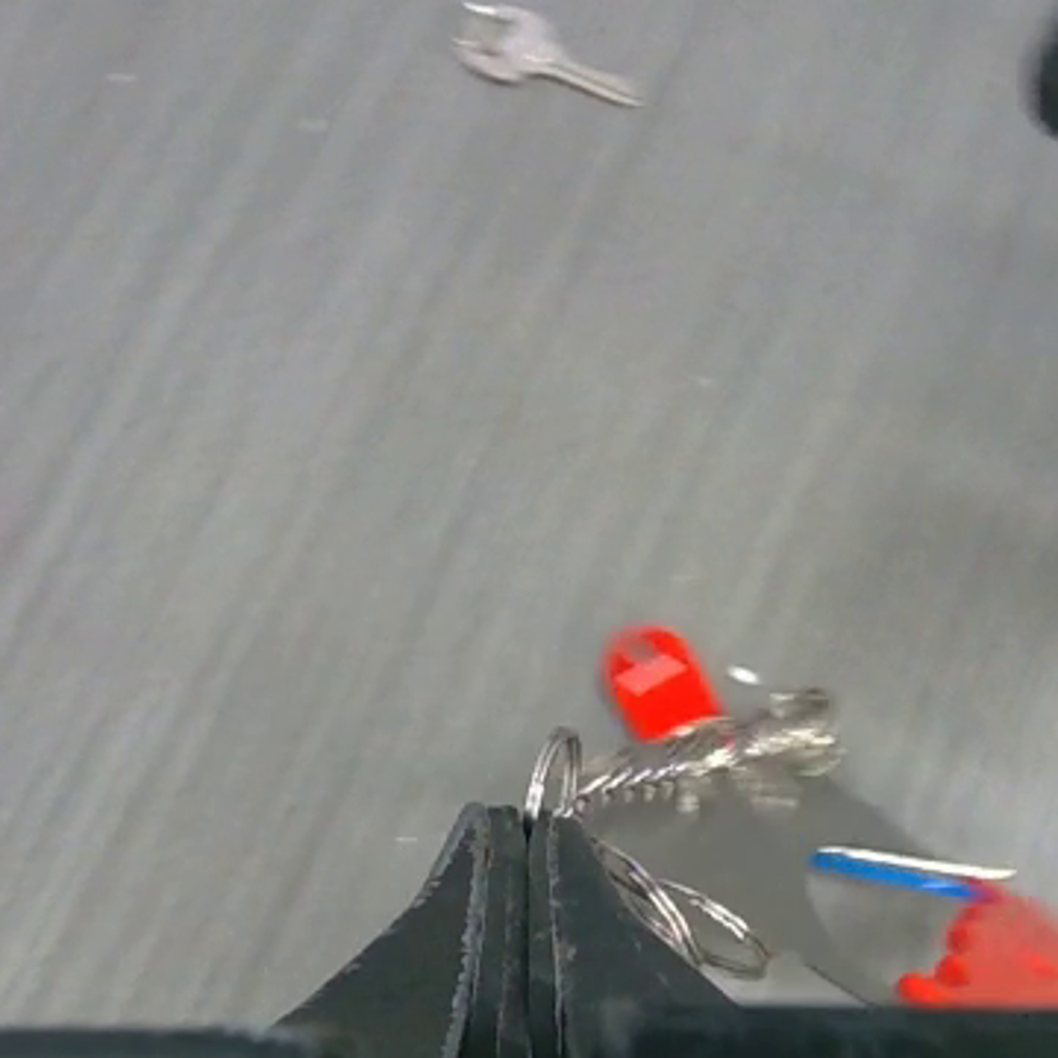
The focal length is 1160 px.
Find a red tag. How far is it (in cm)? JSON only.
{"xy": [659, 692], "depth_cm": 29.5}
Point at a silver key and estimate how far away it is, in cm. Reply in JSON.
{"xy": [504, 45], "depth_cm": 33.6}
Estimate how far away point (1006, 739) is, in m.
0.288
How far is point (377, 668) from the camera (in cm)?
30.4
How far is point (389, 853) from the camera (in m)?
0.294
